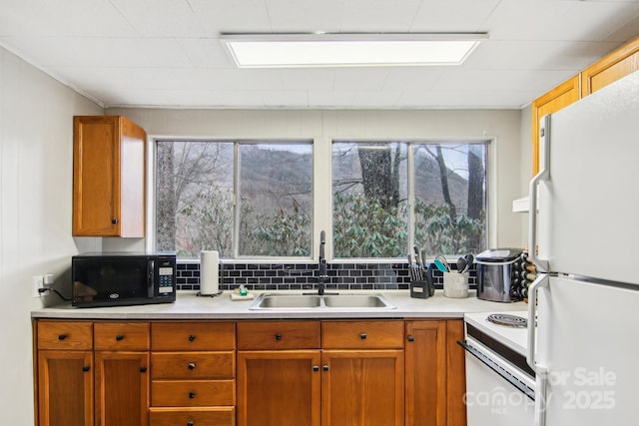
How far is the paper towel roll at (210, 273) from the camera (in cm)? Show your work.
Endpoints: (209, 250), (209, 296)
True size ≈ 32.4 cm
Size in the image = 296 - 250 = 46 px
Focal length ≈ 350 px
Depth = focal length * true size / size in the image = 350 * 32.4 / 46 = 246.5 cm
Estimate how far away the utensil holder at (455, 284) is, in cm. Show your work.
Endpoints: (455, 271), (455, 298)
True size ≈ 19.4 cm
Size in the image = 298 - 271 = 27 px
Depth = focal length * true size / size in the image = 350 * 19.4 / 27 = 251.5 cm
